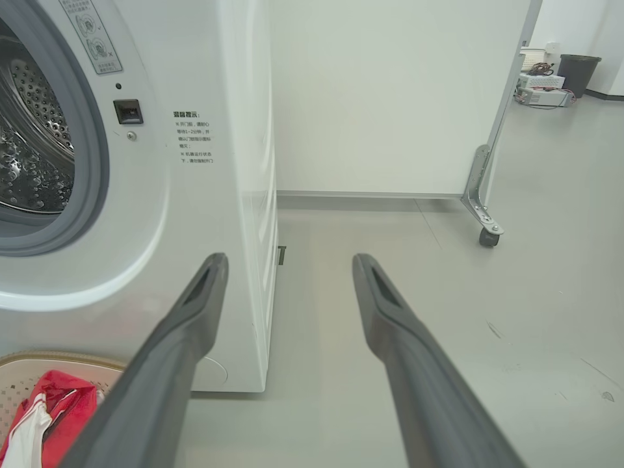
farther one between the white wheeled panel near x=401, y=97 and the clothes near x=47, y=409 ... the white wheeled panel
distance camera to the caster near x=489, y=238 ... 91.2 cm
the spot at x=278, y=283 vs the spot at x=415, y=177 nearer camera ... the spot at x=278, y=283
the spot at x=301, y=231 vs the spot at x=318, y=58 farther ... the spot at x=301, y=231
